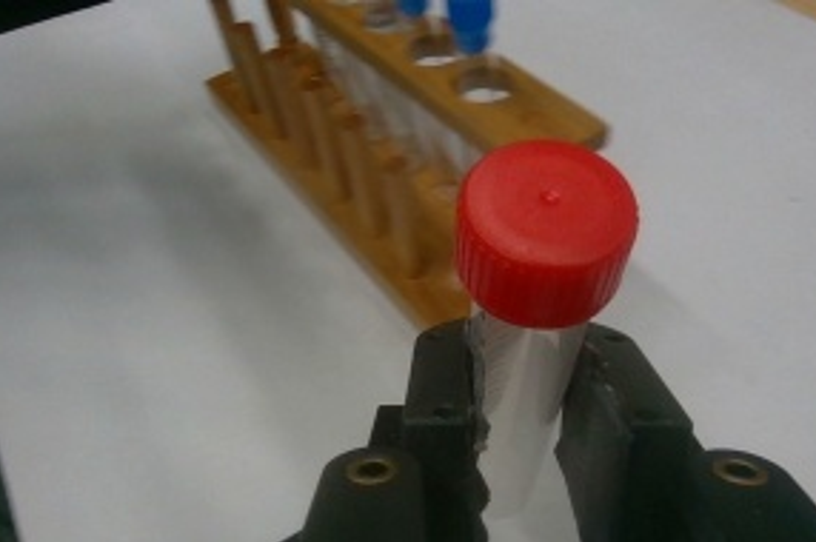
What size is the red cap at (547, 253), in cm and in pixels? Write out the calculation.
Actual size ≈ 1.8 cm
Opposite edges: (547, 141), (547, 326)
Size in pixels = 326 − 141 = 185 px
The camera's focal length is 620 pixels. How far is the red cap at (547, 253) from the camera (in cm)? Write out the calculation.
Distance = focal length × actual size / size in pixels = 620 × 1.8 / 185 = 6.0 cm
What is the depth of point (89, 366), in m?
0.26
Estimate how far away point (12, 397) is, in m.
0.25
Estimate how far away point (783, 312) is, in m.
0.26
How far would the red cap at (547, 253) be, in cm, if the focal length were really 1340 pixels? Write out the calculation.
Distance = focal length × actual size / size in pixels = 1340 × 1.8 / 185 = 13.0 cm
